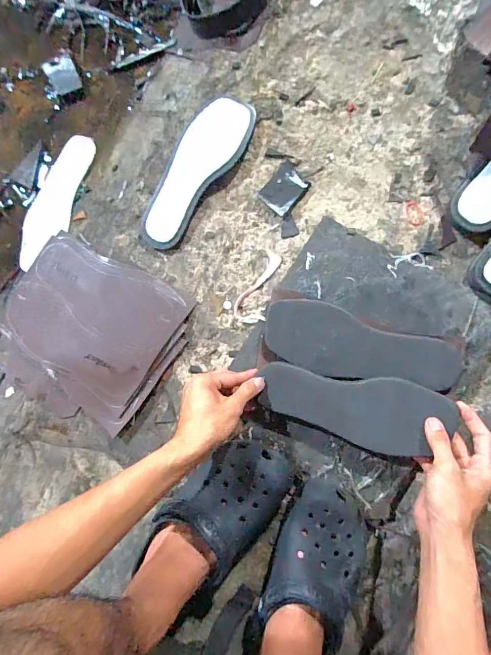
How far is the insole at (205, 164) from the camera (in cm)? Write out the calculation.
Edges: (247, 103), (145, 242)
Actual size: about 25.4 cm
Apparent size = sqrt((247 - 145)^2 + (242 - 103)^2) = 172 px
Focal length: about 360 px
Depth = focal length * actual size / apparent size = 360 * 25.4 / 172 = 53.2 cm
